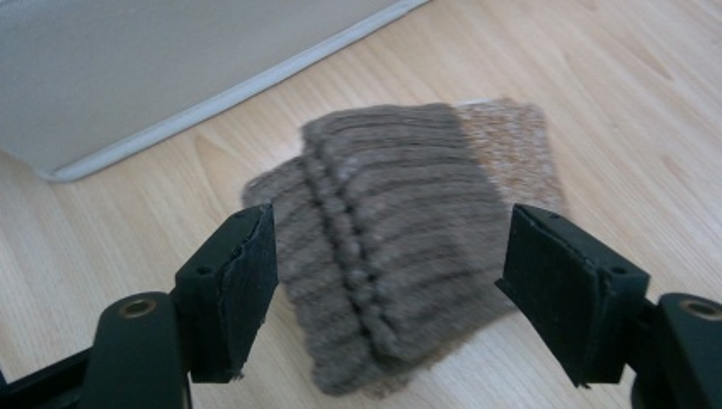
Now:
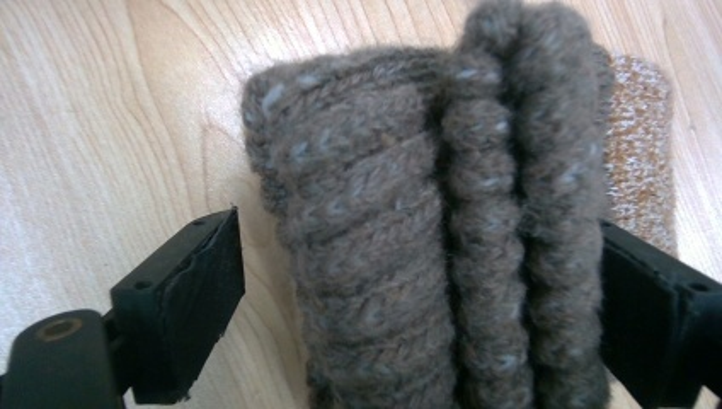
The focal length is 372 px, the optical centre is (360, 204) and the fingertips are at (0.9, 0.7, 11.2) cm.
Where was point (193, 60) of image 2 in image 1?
[239, 176]
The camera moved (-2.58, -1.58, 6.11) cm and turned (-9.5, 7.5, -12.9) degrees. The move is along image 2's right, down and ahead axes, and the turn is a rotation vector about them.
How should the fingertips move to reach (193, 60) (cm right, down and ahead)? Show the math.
Match in image 1: (239, 176)
Lens distortion: small
With the camera's turn undone = (239, 176) rotated by (9.5, -7.5, 12.9) degrees = (195, 75)
Parallax in y = 75 - 60 = 15 px
Pixels from centre = 75 - 204 = -129 px
Depth = (focal length * move down - pixels from centre * move ahead) / parallax = (372 * (-1.58) - (-129) * 6.11) / 15 = (-587.76 - (-788.19)) / 15 = 200.43 / 15 = 13.4 cm
Right of the camera = (x - centre x) * depth / focal length = (193 - 360) * 13.4 / 372 = -6.0 cm
Down from the camera = (y - centre y) * depth / focal length = (60 - 204) * 13.4 / 372 = -5.2 cm
Offset = (right, down, depth) - fingertips = (-6.0, -5.2, 13.4) - (0.9, 0.7, 11.2) = (-6.9, -5.9, 2.2) cm
Is that point where the fingertips would close? no
